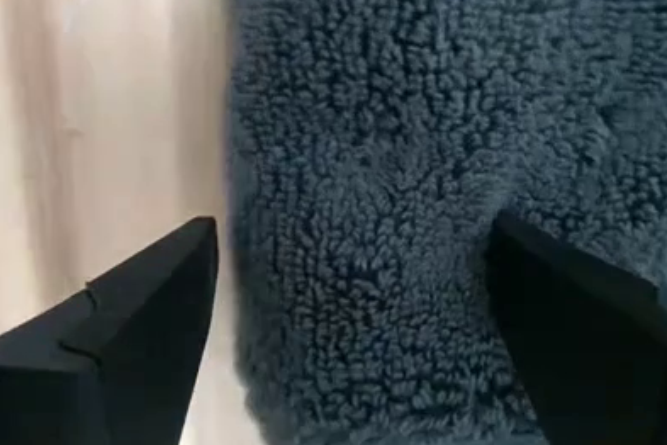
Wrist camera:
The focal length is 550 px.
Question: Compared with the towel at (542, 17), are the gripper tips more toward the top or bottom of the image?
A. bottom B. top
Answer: A. bottom

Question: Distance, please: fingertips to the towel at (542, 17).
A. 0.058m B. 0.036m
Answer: A. 0.058m

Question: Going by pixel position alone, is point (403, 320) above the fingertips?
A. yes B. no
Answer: B. no

